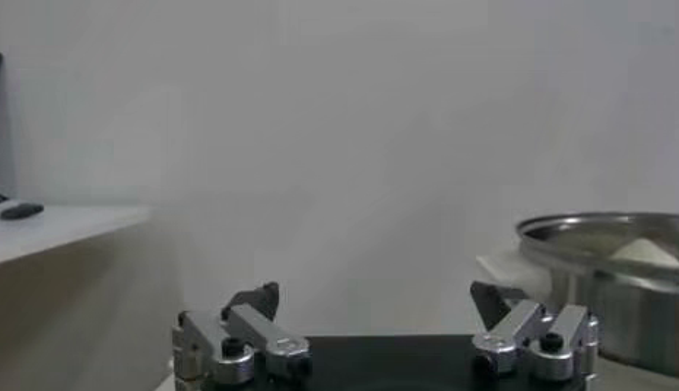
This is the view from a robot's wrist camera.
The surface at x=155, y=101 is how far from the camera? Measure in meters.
0.719
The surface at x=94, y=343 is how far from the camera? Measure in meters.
0.768
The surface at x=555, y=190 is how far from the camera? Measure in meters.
0.692
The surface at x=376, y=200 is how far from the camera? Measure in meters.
0.712
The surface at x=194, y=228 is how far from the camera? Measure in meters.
0.737
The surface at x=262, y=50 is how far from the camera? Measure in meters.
0.700
